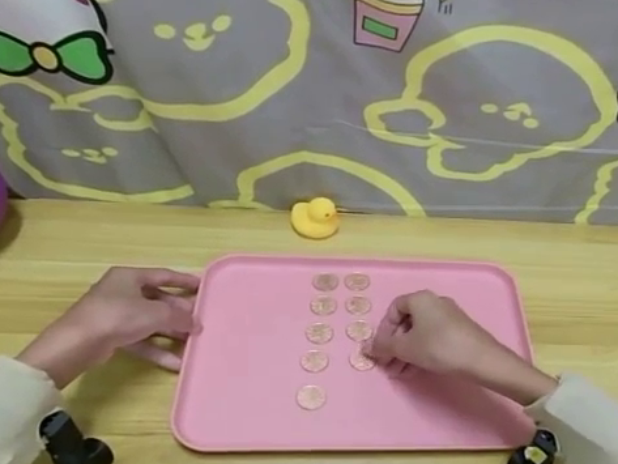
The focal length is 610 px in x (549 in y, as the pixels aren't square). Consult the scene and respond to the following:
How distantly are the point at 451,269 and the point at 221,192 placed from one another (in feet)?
0.83

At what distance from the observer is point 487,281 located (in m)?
0.59

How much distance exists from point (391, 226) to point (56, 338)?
36.1 centimetres

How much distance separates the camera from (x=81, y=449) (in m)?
0.41

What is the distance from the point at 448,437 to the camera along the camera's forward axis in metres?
0.47

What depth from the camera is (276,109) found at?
58.9 centimetres

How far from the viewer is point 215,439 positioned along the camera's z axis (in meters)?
0.47

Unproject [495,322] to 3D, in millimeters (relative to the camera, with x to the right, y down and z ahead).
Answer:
(175, 93, 548)

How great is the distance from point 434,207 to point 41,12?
393 mm

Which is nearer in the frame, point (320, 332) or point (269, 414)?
point (269, 414)

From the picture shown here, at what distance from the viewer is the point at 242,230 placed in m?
0.66

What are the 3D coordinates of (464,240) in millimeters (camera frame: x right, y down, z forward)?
(168, 8, 648)

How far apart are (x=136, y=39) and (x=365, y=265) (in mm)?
289

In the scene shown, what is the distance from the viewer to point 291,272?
24.07 inches

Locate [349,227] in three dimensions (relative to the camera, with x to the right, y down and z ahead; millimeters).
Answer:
(44, -5, 669)

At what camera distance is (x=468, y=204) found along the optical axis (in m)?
0.66

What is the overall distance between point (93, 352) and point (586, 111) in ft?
1.57

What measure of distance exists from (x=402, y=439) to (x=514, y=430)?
0.316ft

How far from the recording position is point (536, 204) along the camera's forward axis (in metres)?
0.66
